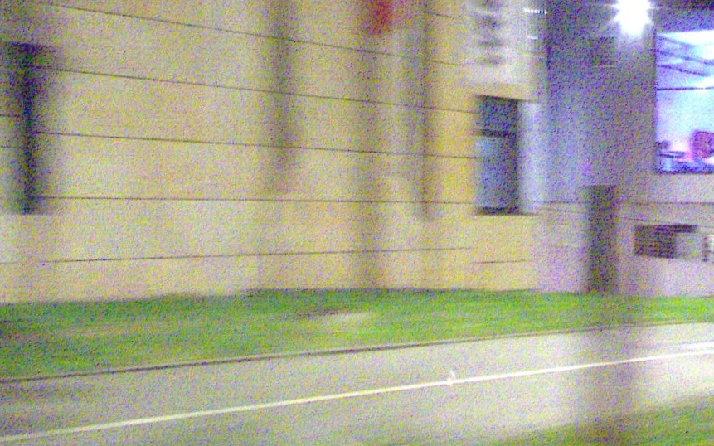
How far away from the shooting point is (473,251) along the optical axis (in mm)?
16011

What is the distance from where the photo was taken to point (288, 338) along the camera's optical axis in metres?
8.77

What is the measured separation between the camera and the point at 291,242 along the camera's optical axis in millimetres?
14067

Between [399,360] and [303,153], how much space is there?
658cm

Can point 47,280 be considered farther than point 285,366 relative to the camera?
Yes

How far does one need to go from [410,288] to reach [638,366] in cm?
578

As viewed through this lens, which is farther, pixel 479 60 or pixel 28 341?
pixel 479 60

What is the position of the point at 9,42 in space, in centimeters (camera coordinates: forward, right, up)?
(1207, -462, 235)

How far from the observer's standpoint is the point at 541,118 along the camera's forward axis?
2975 cm

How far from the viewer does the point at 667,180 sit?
2747 centimetres

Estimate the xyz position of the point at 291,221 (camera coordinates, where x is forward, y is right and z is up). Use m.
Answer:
(14.07, -1.04, 0.02)

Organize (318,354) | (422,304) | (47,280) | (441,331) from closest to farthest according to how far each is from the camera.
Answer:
(318,354) → (441,331) → (422,304) → (47,280)

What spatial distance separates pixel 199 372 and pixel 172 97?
6.48 meters

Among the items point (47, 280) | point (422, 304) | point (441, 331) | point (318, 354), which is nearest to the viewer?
point (318, 354)

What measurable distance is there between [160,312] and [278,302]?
4.55 ft

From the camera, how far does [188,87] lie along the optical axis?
13188mm

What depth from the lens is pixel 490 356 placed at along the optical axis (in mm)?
8452

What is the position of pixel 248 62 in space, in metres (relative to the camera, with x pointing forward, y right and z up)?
(13.64, -1.68, 2.46)

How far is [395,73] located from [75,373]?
9.14 m

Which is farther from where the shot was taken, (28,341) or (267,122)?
(267,122)

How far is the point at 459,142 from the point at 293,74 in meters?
3.61

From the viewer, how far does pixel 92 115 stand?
1247cm

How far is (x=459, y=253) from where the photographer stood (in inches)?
624
